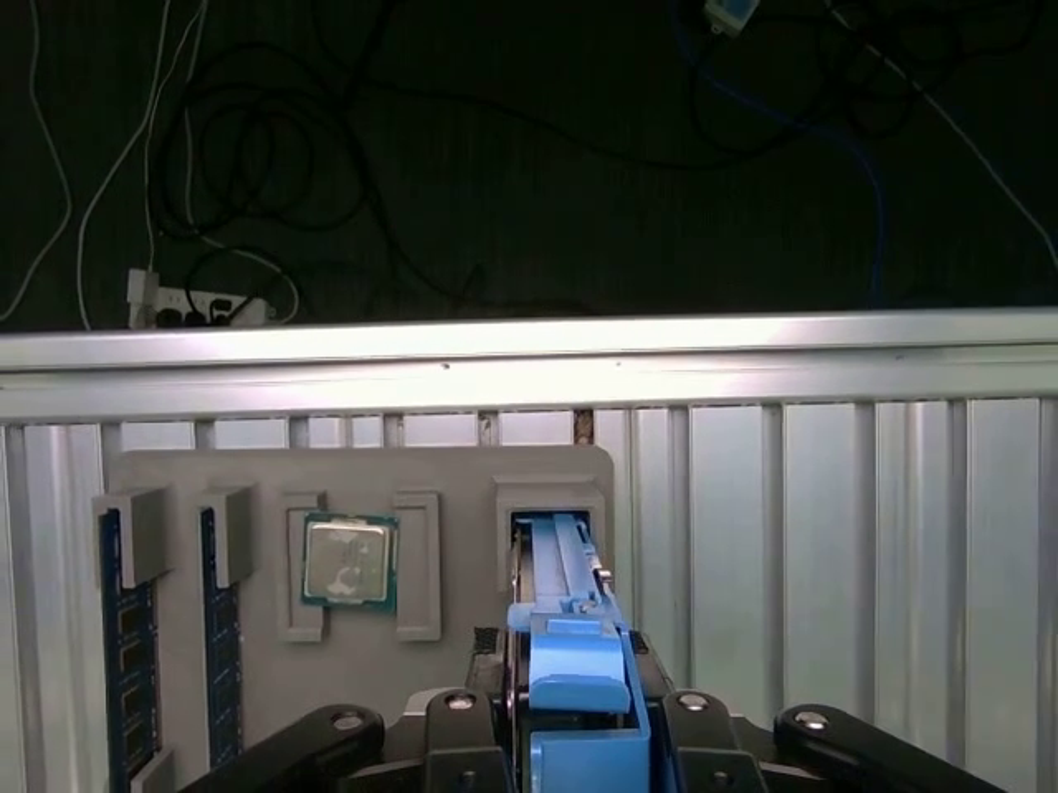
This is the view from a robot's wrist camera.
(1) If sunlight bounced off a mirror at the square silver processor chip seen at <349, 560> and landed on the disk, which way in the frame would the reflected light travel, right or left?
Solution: Right.
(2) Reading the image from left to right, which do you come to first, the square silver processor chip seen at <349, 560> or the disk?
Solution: The square silver processor chip.
